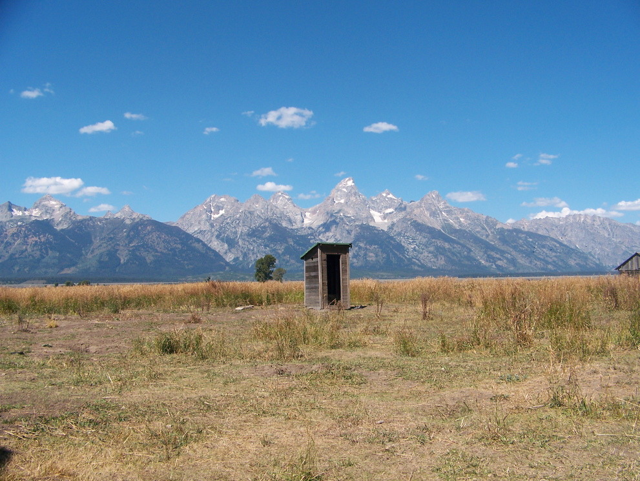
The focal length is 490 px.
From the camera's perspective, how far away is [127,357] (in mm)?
9500

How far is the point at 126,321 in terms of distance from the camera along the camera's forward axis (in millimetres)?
17000

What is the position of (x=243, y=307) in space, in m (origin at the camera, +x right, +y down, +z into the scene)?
(-3.56, 3.11, 23.00)

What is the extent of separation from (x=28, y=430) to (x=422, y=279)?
24378 mm

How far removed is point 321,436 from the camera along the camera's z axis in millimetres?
5051

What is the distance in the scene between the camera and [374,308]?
70.8 ft

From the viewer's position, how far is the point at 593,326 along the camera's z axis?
36.6 ft

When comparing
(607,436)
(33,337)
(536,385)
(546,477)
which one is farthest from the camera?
(33,337)

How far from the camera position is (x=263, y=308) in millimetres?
23016

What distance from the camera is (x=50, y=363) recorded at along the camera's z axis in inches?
348

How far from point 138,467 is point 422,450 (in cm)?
257

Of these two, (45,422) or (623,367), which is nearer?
(45,422)

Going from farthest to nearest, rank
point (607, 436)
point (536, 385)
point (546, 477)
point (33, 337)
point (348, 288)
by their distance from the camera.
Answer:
point (348, 288), point (33, 337), point (536, 385), point (607, 436), point (546, 477)

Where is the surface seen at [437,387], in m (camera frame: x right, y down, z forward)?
(1.66, 2.07, 6.96)

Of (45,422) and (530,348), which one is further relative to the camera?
(530,348)

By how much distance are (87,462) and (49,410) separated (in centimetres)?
183

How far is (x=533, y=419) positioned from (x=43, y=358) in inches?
343

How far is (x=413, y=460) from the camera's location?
442cm

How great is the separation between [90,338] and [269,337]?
193 inches

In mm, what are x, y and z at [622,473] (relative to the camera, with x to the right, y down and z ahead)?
(2478, 1911, 4035)

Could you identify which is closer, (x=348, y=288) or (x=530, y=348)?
(x=530, y=348)

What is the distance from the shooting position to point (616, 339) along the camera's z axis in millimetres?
9734

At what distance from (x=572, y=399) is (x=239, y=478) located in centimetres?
410
